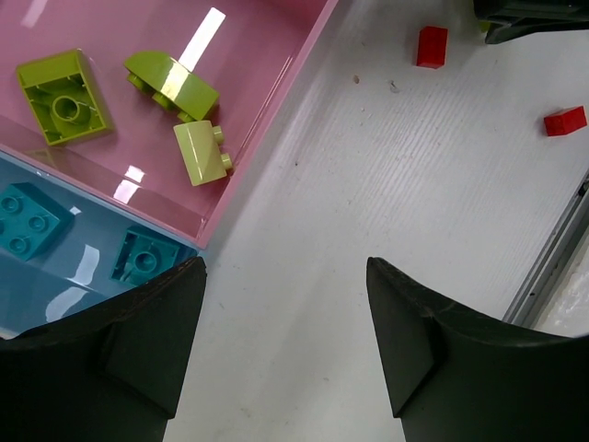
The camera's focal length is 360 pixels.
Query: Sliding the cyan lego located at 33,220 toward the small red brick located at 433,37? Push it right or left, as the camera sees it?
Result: right
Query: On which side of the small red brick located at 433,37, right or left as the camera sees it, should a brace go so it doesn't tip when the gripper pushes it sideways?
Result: right
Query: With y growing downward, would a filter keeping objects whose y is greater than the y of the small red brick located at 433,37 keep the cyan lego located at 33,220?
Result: yes
